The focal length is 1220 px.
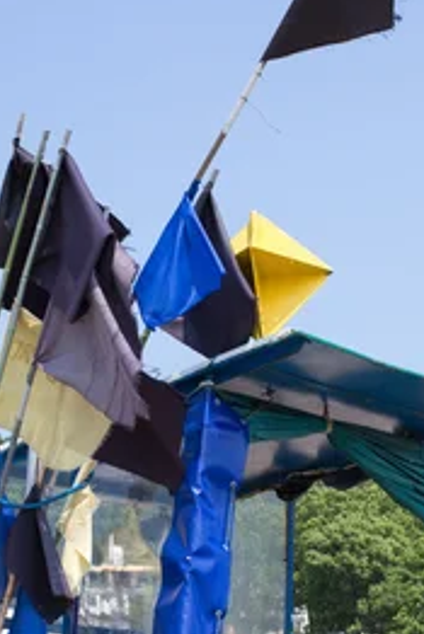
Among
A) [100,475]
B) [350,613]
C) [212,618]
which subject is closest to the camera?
[212,618]

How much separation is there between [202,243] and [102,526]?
1638mm

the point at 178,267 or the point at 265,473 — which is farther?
the point at 265,473

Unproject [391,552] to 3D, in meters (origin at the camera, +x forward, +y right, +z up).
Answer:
(33.66, 4.98, -6.57)

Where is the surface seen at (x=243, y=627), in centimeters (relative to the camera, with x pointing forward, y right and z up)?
(680, 18, -176)

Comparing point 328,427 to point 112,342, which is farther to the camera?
point 328,427

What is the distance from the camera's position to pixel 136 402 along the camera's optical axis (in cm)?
521

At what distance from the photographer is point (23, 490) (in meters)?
6.45

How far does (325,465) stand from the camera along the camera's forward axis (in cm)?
719

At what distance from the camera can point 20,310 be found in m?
5.62

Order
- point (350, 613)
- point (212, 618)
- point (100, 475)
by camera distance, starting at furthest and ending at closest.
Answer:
point (350, 613) → point (100, 475) → point (212, 618)

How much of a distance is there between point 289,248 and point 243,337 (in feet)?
1.98

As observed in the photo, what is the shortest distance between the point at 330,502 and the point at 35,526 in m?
33.5

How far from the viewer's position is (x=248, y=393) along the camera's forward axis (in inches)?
228

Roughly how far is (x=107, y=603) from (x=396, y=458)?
1.82 meters

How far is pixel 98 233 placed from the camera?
5416 millimetres

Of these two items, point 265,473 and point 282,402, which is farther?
point 265,473

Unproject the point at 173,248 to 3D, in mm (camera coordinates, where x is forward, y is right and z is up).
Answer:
(5509, -176, 307)

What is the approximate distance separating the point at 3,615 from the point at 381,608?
28.2m

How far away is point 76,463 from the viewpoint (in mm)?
5556

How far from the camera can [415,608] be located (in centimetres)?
3174

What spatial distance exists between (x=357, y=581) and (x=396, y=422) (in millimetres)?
28082

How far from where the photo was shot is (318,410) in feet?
20.2
